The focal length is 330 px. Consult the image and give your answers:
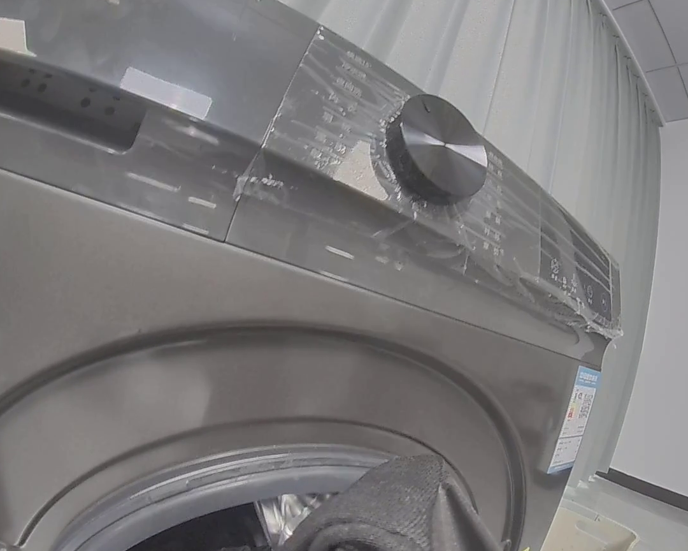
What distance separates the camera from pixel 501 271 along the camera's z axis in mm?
189

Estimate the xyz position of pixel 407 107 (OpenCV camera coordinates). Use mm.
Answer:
(30, -87, 159)

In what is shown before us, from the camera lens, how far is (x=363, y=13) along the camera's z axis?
2.369 feet

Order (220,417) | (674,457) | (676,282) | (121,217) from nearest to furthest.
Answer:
(121,217) < (220,417) < (674,457) < (676,282)

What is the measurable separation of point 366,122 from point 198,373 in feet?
0.451

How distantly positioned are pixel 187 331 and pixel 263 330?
0.105 feet

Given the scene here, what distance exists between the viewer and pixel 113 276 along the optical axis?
0.385ft

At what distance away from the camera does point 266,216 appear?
13.7cm

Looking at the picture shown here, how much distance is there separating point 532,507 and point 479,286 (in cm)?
24.7

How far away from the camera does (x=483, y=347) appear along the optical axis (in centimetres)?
19.4

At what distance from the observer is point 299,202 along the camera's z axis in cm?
14.2

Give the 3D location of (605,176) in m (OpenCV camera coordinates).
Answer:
(1.271, -0.529, 1.297)

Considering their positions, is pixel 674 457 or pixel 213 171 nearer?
pixel 213 171

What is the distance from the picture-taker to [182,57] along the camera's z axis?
118 millimetres

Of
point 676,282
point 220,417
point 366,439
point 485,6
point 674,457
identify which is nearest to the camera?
point 220,417

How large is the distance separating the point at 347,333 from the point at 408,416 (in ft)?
0.230

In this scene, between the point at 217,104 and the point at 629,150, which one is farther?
the point at 629,150

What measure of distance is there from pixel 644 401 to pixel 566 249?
2407 mm

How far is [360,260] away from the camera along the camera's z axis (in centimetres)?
15.5

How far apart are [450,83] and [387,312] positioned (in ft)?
3.068

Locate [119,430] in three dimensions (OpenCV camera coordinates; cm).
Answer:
(-10.1, 6.4, 12.4)

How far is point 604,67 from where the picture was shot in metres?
1.340

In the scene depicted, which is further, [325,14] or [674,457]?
[674,457]
